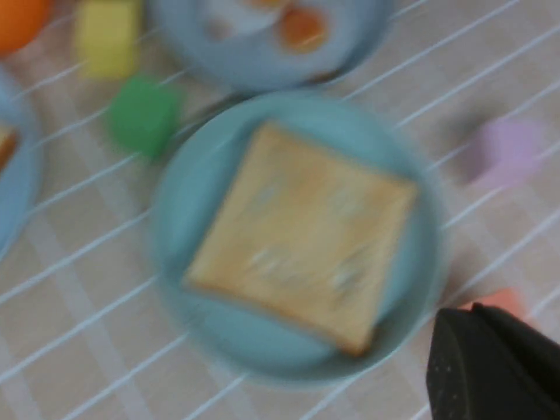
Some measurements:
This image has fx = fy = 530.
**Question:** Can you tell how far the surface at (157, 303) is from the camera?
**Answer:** 12.6 inches

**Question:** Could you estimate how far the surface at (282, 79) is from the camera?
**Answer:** 15.2 inches

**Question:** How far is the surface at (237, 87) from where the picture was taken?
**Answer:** 14.4 inches

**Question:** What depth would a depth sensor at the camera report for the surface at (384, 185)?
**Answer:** 13.9 inches

